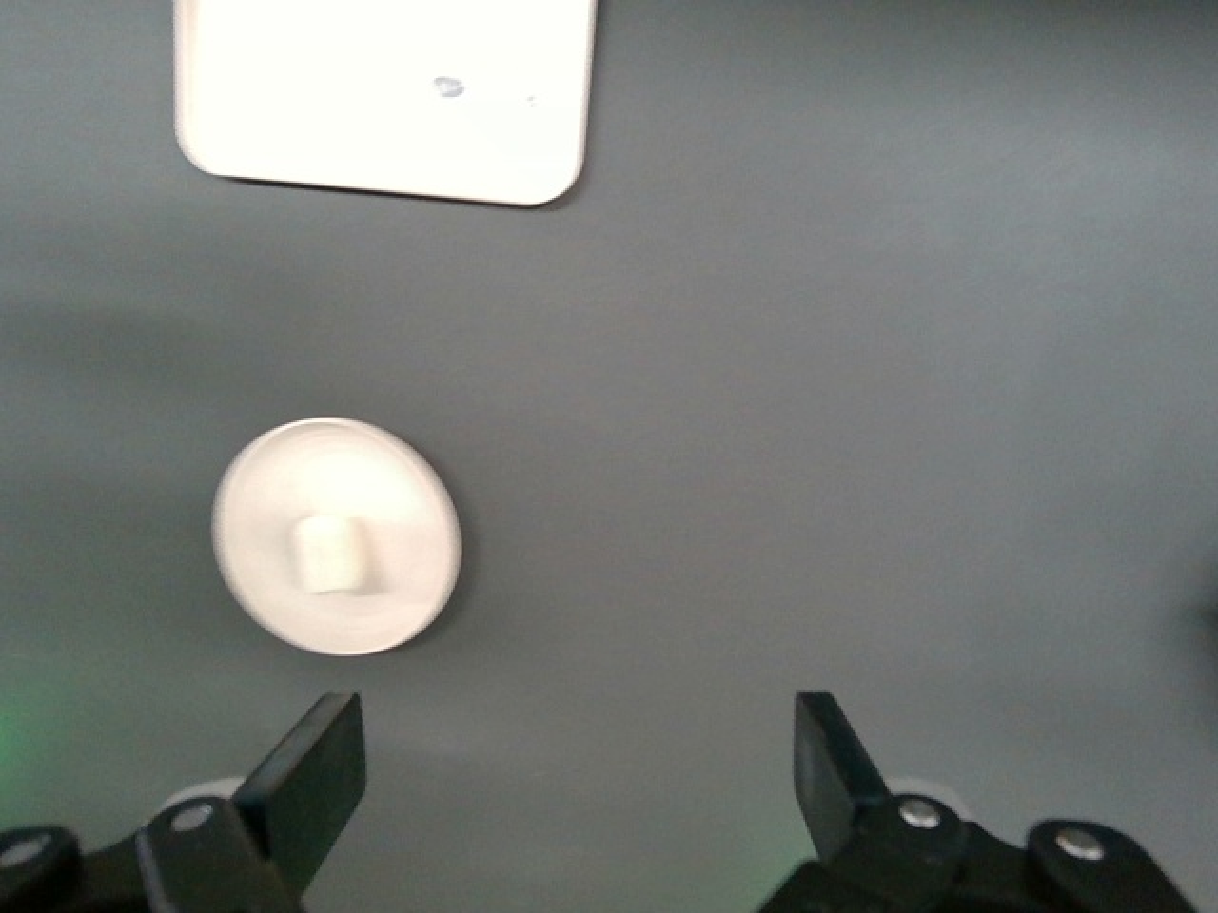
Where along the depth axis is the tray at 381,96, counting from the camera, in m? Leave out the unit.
0.545
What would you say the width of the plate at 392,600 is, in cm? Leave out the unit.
20.8
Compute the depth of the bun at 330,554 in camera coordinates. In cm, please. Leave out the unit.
58.5
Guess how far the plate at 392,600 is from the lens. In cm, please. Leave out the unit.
60.9
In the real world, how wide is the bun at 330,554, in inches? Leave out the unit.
2.2
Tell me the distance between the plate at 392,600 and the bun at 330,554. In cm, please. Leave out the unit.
6.4
